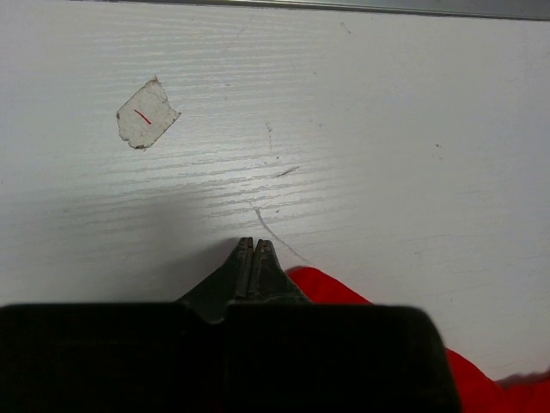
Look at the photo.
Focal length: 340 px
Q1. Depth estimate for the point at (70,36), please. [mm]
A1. 142

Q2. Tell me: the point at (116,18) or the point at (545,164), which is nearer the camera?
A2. point at (116,18)

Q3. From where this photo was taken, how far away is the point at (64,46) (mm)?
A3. 142

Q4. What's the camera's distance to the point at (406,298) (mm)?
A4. 181

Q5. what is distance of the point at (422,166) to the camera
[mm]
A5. 184

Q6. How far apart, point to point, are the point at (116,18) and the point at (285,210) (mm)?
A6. 114

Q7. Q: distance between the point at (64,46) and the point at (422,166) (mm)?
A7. 182

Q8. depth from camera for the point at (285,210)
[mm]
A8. 164

